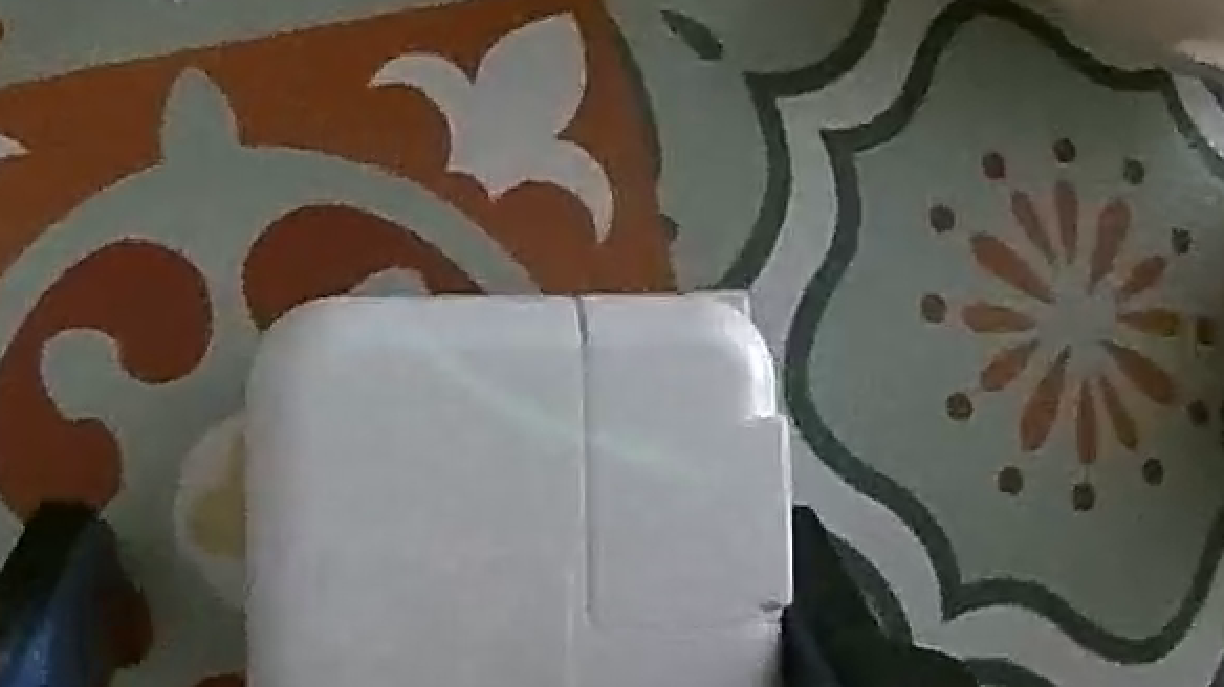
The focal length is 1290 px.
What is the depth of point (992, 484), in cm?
12.9
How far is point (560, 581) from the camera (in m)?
0.096
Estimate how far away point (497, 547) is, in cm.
9.6
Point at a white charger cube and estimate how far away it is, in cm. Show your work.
Pixel: (518, 518)
Opposite edges: (249, 565), (789, 561)
Size in the image = √((789 - 249)² + (565 - 561)²) = 540 px
Real size ≈ 4.3 cm
Depth = focal length × real size / size in the image = 1290 × 4.3 / 540 = 10.3 cm
